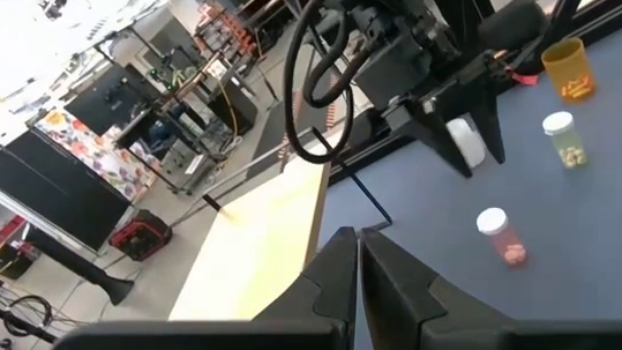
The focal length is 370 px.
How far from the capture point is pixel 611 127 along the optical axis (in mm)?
384

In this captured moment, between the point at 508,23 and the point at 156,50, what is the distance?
14.969 feet

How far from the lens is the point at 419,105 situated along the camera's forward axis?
30.8 cm

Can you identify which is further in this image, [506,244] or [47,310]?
[47,310]

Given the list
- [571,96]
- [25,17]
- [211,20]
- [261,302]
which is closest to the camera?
[261,302]

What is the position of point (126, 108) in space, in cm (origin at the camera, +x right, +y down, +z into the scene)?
(-176.6, -64.1, 363.0)

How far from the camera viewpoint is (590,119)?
1.341 ft

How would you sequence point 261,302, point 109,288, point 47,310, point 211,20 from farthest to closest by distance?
point 211,20
point 109,288
point 47,310
point 261,302

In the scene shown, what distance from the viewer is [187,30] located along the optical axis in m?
4.483

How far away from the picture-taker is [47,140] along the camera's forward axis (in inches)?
148.53

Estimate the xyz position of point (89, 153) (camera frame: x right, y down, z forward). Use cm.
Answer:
(-235.6, -23.3, 403.8)

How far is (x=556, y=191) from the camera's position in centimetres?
37.7

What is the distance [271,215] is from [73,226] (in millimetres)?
4016

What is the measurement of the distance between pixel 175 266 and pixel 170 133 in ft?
4.974

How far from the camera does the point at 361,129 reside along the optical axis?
35.5cm

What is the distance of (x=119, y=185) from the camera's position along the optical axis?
13.688ft

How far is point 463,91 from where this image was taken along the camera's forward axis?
0.291 m

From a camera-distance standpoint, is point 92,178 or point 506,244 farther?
point 92,178

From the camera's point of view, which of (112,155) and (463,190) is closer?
(463,190)

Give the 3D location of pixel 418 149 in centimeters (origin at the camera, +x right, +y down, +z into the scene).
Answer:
(17.0, -4.0, 58.5)

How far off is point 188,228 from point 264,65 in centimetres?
262.3

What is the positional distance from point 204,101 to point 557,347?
425.6cm

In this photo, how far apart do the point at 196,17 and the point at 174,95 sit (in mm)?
1308
